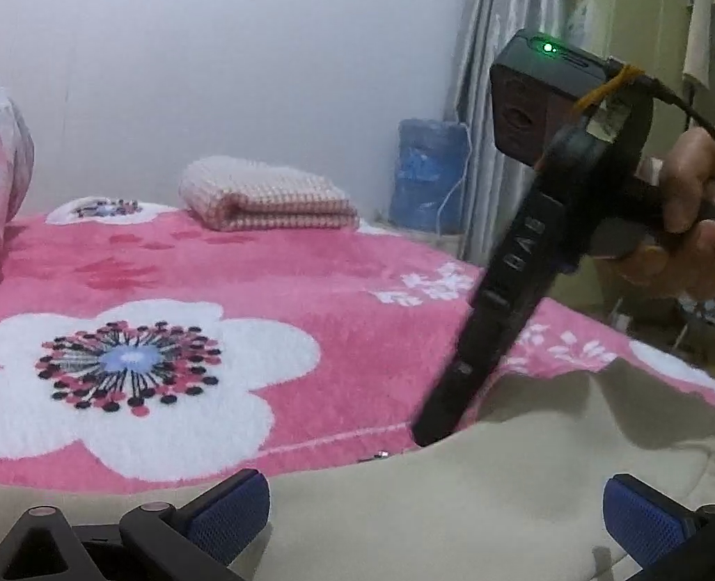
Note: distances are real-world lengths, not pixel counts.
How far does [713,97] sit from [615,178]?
254.4 cm

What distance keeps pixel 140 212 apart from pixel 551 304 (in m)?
0.653

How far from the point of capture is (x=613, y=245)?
0.702 ft

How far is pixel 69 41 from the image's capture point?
49.04 inches

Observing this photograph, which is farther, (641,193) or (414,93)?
(414,93)

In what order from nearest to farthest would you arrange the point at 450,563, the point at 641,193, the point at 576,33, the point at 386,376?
the point at 450,563 < the point at 641,193 < the point at 386,376 < the point at 576,33

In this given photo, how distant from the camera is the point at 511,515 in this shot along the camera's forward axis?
15.6 cm

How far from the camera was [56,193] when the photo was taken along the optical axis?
4.457 feet

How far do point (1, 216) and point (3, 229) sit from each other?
14 mm

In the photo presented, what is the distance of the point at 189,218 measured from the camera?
0.775m

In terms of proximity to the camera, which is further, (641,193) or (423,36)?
(423,36)

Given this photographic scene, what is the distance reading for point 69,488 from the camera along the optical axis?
0.190 metres

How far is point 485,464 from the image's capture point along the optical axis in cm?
18.3

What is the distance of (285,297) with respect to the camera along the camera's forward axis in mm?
452

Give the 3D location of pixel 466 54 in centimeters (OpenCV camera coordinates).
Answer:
(36.4, -87.1, 174.5)

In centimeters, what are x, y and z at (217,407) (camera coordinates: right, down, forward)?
(-7.7, 6.1, 27.3)

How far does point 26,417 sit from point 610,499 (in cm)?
27.1

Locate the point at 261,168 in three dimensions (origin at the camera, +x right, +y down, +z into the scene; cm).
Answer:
(-16.4, -20.5, 85.4)

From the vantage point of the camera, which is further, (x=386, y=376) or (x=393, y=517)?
(x=386, y=376)

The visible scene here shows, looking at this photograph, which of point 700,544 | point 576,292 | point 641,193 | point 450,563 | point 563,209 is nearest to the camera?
point 700,544

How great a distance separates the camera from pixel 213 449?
0.780 feet

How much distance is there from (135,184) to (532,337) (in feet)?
4.574

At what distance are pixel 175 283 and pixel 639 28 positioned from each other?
2077 millimetres
